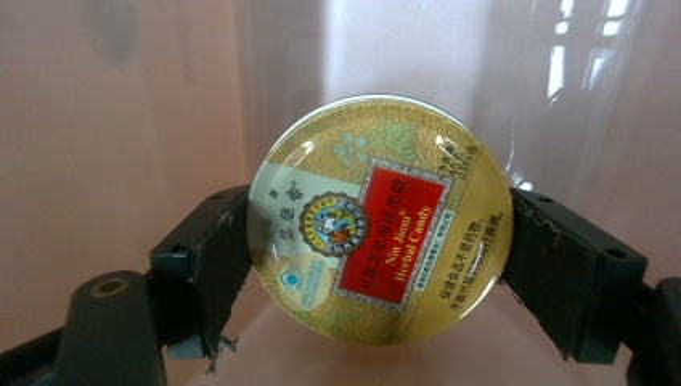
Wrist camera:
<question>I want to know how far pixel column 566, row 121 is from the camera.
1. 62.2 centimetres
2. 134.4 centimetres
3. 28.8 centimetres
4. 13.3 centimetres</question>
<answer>4</answer>
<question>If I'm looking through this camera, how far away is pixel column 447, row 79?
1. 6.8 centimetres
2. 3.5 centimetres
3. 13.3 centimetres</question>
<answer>3</answer>
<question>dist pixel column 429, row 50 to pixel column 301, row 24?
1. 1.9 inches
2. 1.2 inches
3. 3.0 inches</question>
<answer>1</answer>
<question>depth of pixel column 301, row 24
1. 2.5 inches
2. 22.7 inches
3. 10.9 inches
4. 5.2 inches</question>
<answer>4</answer>
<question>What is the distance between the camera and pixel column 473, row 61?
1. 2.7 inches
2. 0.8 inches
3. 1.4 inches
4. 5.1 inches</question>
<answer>4</answer>
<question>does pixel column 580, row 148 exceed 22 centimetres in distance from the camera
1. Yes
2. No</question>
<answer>2</answer>
